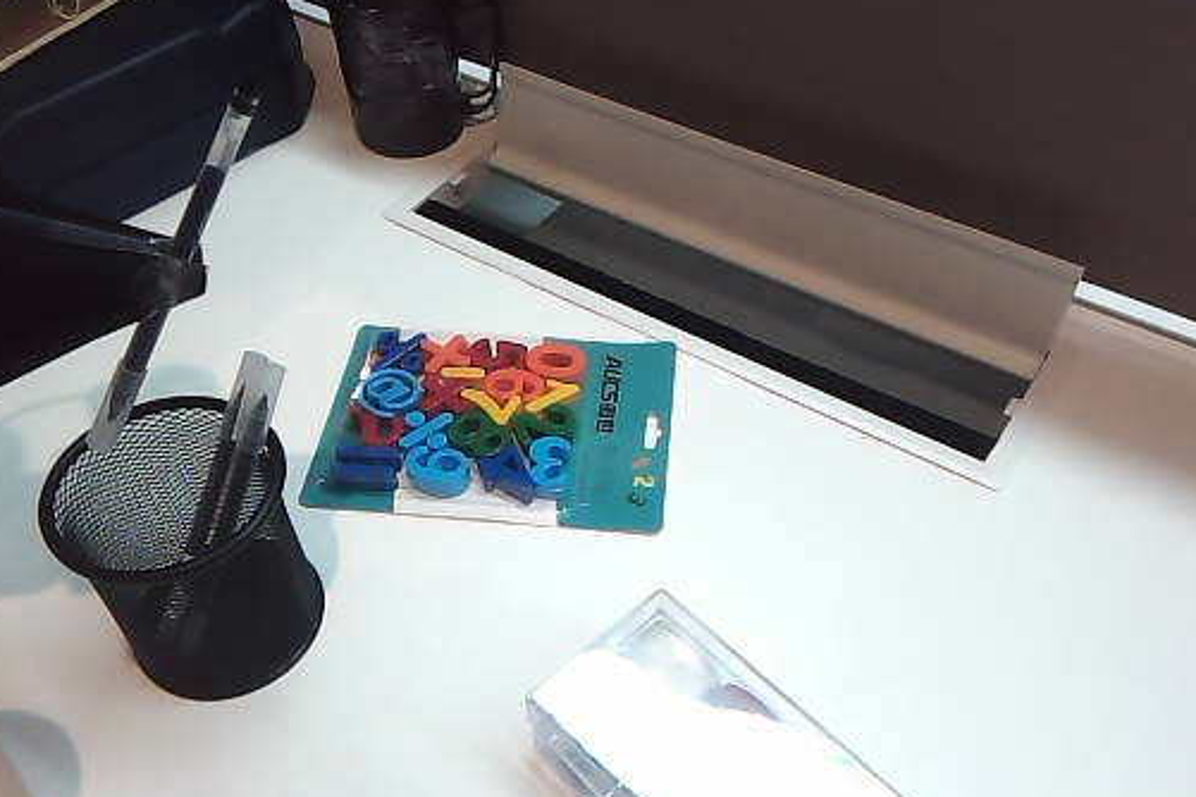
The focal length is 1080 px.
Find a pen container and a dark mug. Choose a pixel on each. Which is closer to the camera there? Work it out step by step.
Pen container: pixel (218, 614), depth ~ 42.4 cm
Dark mug: pixel (399, 13), depth ~ 65.1 cm
Compare the depths: 42.4 < 65.1
Answer: pen container
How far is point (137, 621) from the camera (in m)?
0.42
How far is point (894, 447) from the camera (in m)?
0.55
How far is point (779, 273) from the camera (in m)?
0.64
